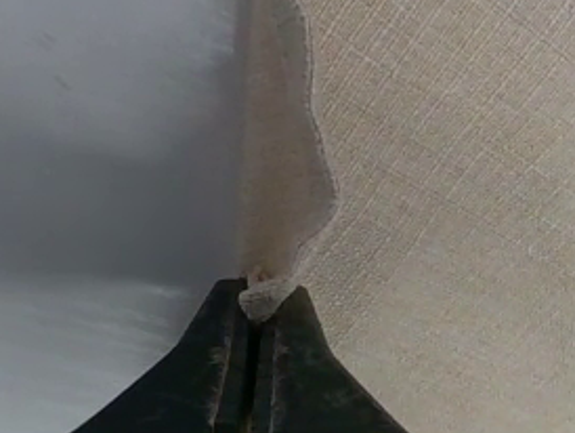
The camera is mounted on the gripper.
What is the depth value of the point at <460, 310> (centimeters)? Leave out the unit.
17.1
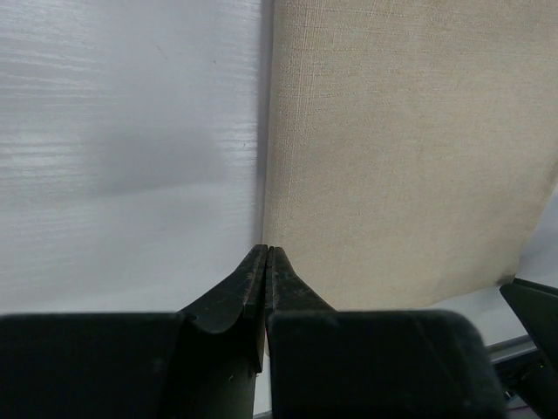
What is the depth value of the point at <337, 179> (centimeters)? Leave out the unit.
19.8
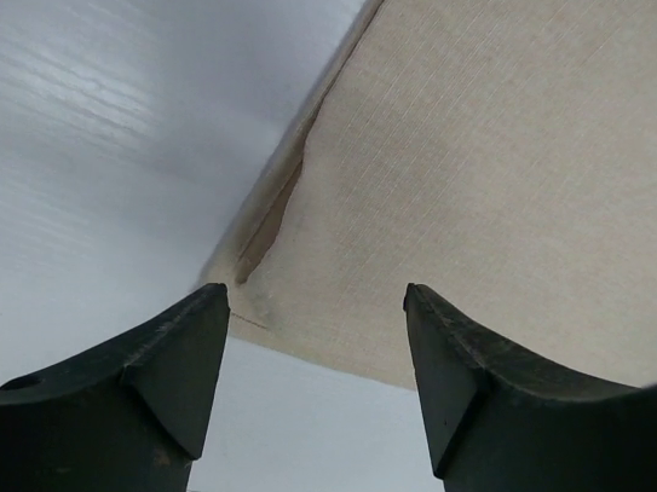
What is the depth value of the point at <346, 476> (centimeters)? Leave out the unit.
29.8
